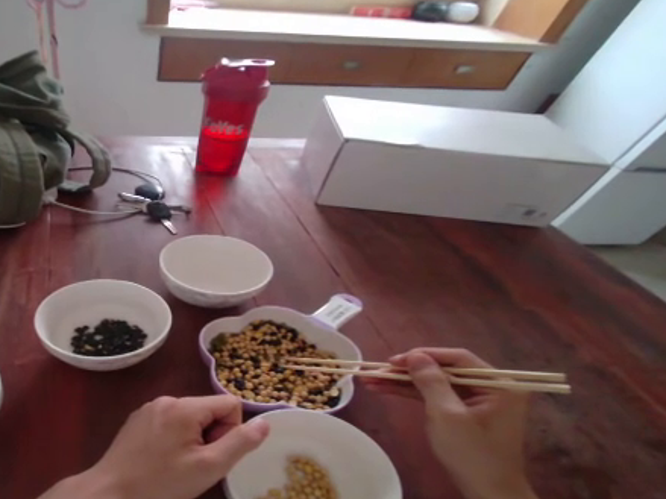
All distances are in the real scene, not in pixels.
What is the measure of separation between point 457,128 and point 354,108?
0.494 feet

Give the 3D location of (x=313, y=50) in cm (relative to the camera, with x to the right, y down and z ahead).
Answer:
(-9.5, -94.4, 194.1)

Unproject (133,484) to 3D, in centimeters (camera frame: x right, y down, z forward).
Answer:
(-11.8, 19.6, 26.2)

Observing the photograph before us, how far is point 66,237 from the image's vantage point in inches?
20.90

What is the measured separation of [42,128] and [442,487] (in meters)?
0.673

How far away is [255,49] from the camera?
1810mm

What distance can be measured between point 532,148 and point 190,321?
58.5cm

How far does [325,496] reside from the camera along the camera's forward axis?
0.347 metres

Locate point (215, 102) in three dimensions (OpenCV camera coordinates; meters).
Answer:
(-0.162, -0.272, 0.693)

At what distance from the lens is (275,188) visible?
0.789 m

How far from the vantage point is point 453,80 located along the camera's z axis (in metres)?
2.544

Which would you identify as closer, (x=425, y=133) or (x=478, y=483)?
(x=478, y=483)

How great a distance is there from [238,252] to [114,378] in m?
0.219

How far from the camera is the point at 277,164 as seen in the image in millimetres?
875

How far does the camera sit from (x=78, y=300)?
0.384m

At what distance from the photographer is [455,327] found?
0.589 meters

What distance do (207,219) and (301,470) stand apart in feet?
1.439

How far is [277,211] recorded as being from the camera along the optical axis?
718 mm

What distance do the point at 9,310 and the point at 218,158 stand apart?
46.2 cm

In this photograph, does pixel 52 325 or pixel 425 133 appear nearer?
pixel 52 325
